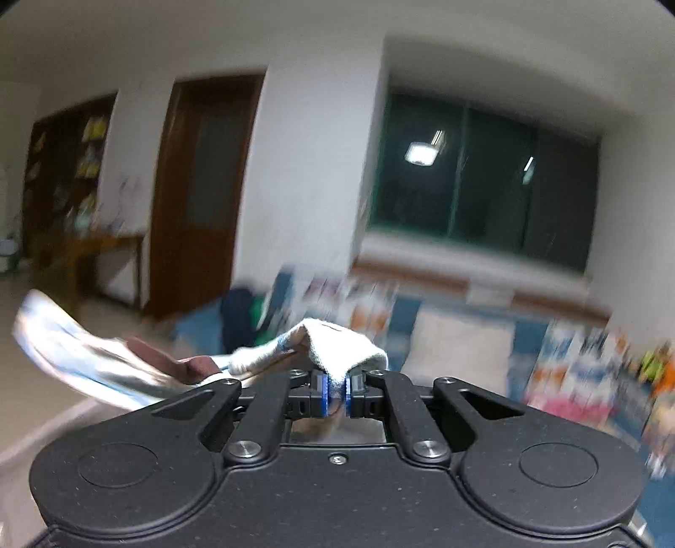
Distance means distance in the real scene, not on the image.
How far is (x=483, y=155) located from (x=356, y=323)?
1.73 m

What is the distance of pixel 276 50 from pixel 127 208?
1731 millimetres

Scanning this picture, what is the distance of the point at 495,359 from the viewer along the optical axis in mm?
1505

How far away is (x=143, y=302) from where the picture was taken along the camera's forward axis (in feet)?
7.57

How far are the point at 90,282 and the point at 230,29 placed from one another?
8.646 ft

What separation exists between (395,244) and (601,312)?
1.75 m

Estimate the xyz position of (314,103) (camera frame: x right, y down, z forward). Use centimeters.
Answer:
(-15.3, -114.4, 180.4)

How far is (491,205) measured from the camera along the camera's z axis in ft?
7.50

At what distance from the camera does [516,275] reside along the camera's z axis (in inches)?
85.40

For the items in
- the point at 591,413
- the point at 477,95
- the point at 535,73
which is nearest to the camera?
the point at 591,413

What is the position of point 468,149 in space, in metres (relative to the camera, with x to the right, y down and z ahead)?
(1.038, -1.066, 2.232)

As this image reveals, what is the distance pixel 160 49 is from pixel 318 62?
5.300 feet

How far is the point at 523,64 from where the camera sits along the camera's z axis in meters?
1.50

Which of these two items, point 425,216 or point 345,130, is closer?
point 345,130

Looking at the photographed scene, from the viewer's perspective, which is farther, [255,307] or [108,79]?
[108,79]

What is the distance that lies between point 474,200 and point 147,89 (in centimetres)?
297.0

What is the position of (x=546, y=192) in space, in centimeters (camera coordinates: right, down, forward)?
(172.8, -74.7, 214.3)

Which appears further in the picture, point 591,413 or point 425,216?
point 425,216

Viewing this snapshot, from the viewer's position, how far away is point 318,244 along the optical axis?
1953 millimetres

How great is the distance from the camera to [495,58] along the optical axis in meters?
1.55

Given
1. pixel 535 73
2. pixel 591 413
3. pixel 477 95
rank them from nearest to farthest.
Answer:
pixel 591 413 → pixel 535 73 → pixel 477 95

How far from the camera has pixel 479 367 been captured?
148.6 centimetres

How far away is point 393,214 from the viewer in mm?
2445
